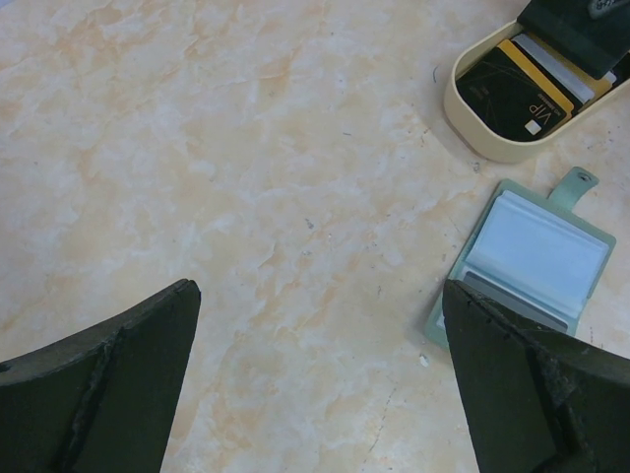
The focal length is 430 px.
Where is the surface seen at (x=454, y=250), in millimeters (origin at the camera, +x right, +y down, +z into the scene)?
(116, 12, 353)

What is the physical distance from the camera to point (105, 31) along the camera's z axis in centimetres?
43.4

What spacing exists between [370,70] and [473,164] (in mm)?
132

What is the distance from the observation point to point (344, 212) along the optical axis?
0.368m

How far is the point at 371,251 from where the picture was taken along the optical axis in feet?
1.174

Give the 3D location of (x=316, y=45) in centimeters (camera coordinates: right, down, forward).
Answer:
(0.1, -18.6, 41.4)

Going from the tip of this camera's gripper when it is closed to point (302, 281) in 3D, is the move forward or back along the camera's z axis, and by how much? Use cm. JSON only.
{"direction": "forward", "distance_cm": 20.6}

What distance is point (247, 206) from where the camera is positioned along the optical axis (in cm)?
37.5

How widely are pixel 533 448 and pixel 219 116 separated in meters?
0.376

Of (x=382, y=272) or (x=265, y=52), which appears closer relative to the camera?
(x=382, y=272)

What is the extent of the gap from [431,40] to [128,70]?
0.979 feet

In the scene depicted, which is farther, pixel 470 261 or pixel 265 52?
pixel 265 52

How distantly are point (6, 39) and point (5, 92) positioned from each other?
0.063m

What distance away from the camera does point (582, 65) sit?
0.346m

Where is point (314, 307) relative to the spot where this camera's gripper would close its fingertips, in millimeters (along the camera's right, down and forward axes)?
(-2, 39, 200)

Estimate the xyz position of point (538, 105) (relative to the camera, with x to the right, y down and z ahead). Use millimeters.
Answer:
(188, -109, 352)

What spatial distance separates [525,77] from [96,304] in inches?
16.22

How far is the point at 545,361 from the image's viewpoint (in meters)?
0.081

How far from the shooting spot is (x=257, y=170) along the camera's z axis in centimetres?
38.3

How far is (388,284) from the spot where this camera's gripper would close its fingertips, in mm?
210

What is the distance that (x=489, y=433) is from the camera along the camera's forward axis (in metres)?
0.107

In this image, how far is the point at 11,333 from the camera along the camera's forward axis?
0.360m

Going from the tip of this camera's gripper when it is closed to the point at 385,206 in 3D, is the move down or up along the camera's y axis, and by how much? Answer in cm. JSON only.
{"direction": "up", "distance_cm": 4.5}

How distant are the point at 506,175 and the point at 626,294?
0.134 metres

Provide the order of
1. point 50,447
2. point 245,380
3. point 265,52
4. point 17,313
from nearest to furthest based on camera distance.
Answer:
1. point 50,447
2. point 245,380
3. point 17,313
4. point 265,52

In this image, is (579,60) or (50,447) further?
(579,60)

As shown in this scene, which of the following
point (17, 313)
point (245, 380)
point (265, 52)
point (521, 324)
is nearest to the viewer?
point (521, 324)
